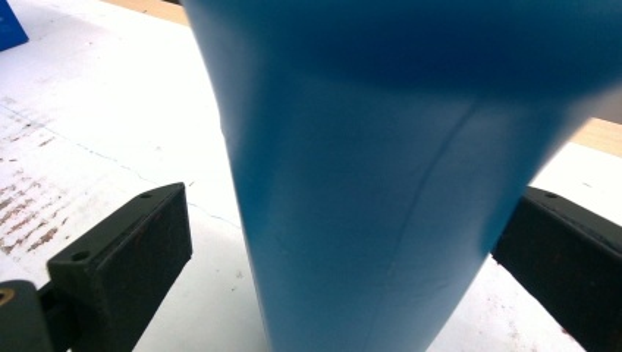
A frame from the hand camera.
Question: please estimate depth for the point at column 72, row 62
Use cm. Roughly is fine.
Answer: 32

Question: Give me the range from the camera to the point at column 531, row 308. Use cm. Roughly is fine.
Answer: 16

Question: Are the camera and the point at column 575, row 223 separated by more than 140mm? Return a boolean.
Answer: false

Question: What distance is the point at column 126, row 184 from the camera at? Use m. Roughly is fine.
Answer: 0.21

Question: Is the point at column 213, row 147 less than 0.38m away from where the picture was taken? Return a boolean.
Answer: true

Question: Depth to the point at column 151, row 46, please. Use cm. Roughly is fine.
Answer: 35

